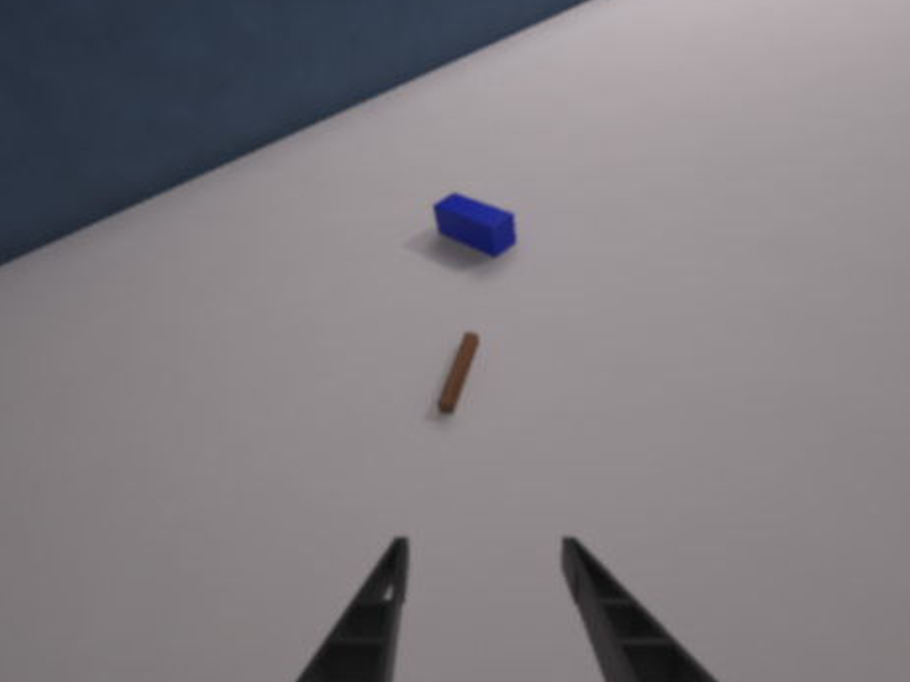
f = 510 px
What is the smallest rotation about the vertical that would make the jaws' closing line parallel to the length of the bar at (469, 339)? 73 deg
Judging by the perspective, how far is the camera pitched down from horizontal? 43 deg
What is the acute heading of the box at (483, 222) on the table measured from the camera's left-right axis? 46 deg
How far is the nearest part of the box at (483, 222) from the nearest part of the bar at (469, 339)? 11.6 cm
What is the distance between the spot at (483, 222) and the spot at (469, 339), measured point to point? 13.7 cm
